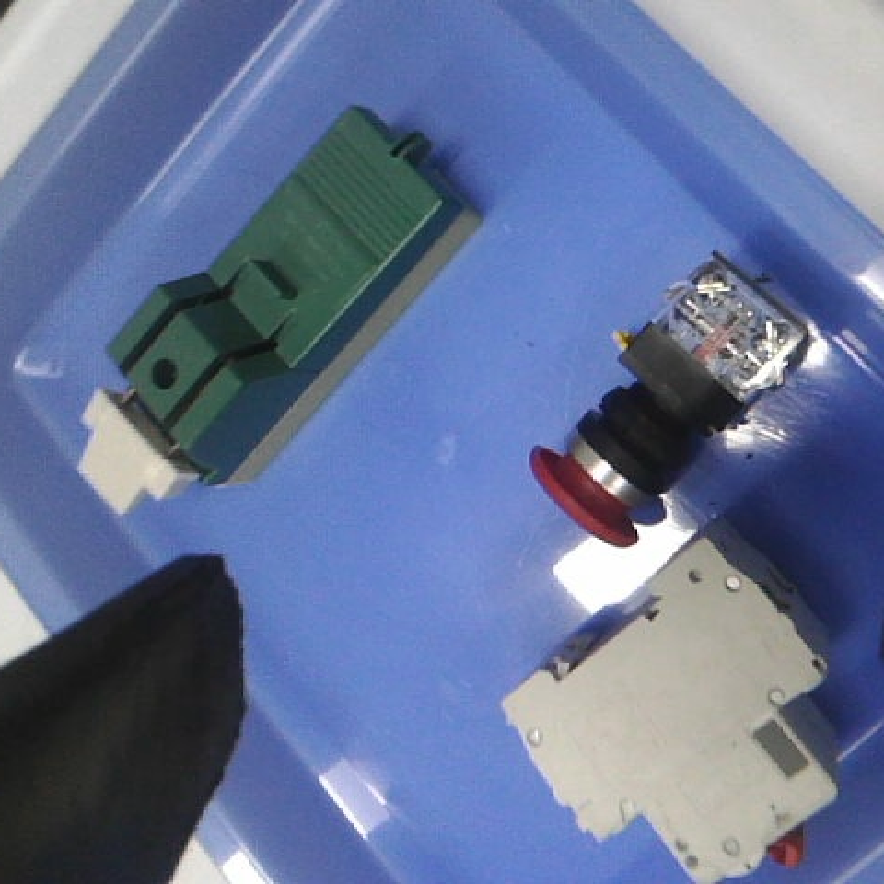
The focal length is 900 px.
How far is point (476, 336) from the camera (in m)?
0.283
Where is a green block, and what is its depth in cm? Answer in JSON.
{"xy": [288, 295], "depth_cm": 26.4}
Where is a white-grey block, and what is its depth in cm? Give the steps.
Pixel: (684, 722)
Endpoints: (580, 827), (815, 620)
Size in pixels = √((815 − 580)² + (827 − 620)²) = 313 px
Actual size ≈ 8.1 cm
Distance = focal length × actual size ÷ size in pixels = 900 × 8.1 ÷ 313 = 23.3 cm
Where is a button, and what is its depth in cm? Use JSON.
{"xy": [660, 409], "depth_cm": 23.7}
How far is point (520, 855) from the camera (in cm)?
28.1
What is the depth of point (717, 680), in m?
0.225
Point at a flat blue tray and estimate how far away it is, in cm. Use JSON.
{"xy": [437, 553], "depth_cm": 28.8}
